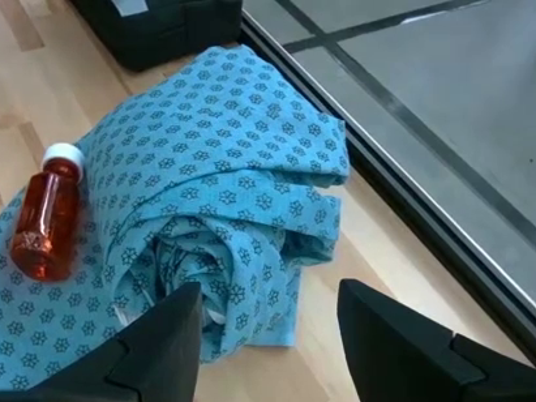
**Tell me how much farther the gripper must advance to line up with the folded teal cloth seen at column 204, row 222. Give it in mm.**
about 105 millimeters

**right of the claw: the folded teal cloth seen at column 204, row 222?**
no

